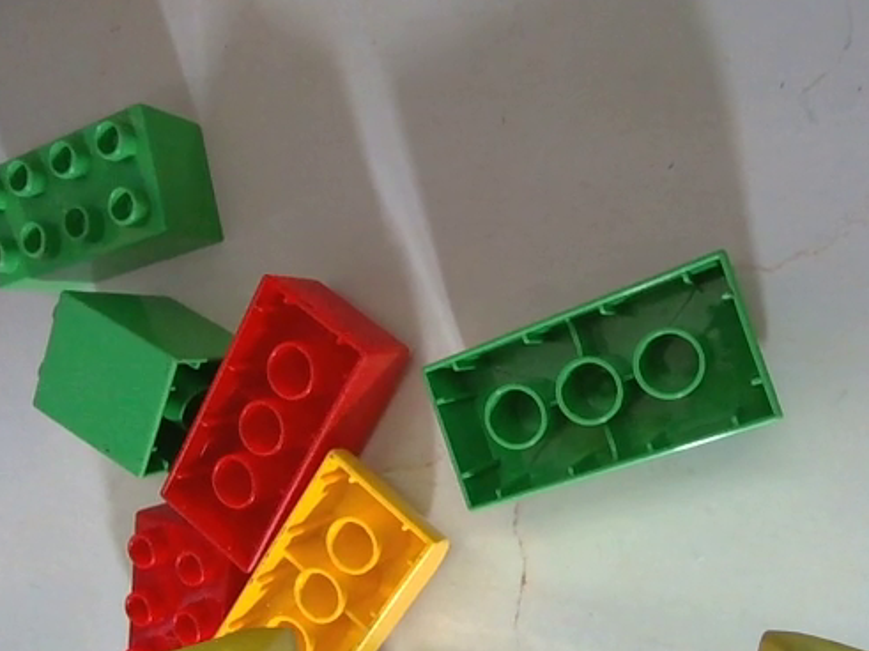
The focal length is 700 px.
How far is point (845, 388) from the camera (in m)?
0.137
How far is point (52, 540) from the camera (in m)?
0.220
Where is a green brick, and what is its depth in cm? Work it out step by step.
Pixel: (130, 361)
Opposite edges: (50, 338), (197, 407)
Size in the image = √((197 - 50)² + (407 - 338)²) = 162 px
Actual size ≈ 4.0 cm
Distance = focal length · actual size / size in the image = 700 · 4.0 / 162 = 17.3 cm
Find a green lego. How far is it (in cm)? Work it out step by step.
Pixel: (646, 372)
Opposite edges: (574, 311), (626, 463)
Size in the image = √((626 - 574)² + (463 - 311)²) = 161 px
Actual size ≈ 3.1 cm
Distance = focal length · actual size / size in the image = 700 · 3.1 / 161 = 13.5 cm
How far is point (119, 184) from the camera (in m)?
0.170
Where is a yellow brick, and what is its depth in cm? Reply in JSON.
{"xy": [354, 556], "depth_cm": 15.7}
